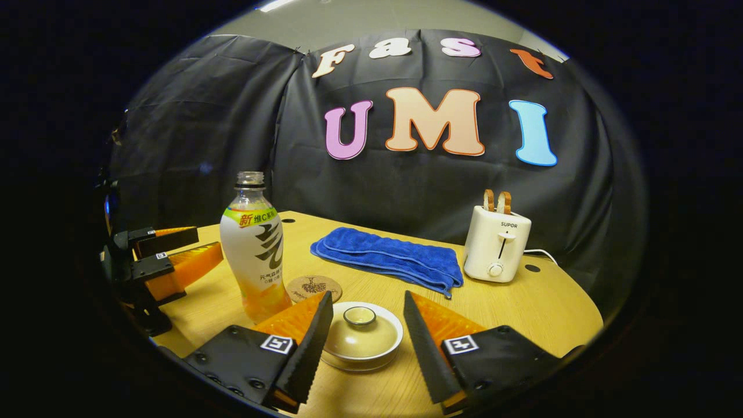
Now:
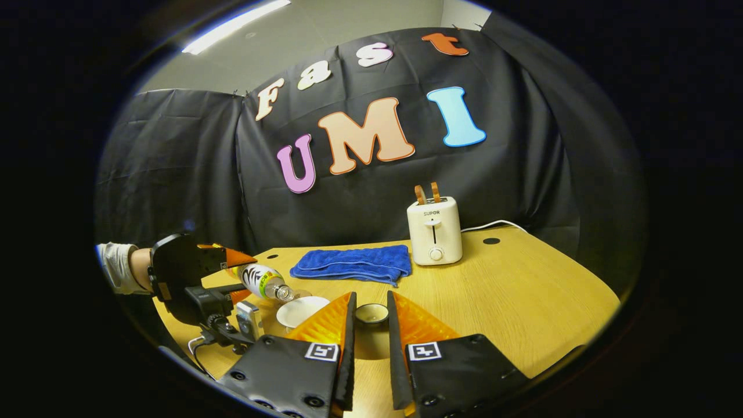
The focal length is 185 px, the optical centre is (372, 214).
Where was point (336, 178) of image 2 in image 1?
[388, 154]
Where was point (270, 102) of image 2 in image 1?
[334, 63]
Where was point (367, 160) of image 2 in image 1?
[430, 145]
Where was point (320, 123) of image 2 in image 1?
[389, 93]
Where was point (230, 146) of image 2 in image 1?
[276, 95]
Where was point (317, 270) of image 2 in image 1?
[349, 254]
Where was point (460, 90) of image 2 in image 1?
[542, 109]
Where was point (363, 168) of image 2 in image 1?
[423, 152]
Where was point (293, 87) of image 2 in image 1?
[363, 54]
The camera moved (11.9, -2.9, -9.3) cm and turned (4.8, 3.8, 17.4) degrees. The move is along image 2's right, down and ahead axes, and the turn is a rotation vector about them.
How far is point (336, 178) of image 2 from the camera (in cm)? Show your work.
In image 1: (388, 154)
Lens distortion: too large to triangulate
Depth by eye ≈ 89.6 cm
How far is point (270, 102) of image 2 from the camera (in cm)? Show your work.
In image 1: (334, 63)
Lens distortion: too large to triangulate
Depth by eye ≈ 110.4 cm
